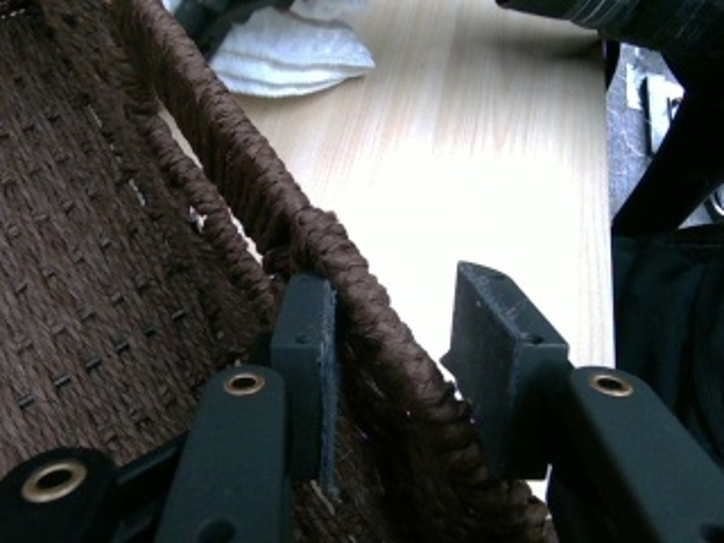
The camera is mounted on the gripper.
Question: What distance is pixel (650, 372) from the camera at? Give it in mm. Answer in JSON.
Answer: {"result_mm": 311}

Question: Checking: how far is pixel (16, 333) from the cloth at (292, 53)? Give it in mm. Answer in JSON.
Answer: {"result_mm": 189}

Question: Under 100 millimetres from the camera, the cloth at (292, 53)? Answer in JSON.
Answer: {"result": false}

